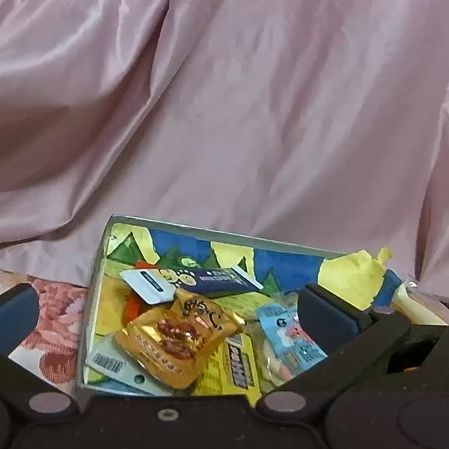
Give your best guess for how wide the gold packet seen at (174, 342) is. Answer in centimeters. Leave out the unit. 5.3
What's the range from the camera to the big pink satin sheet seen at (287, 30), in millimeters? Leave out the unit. 488
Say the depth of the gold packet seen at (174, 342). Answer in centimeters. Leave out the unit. 26.7
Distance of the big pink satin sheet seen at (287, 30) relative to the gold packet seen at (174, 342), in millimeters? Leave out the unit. 418
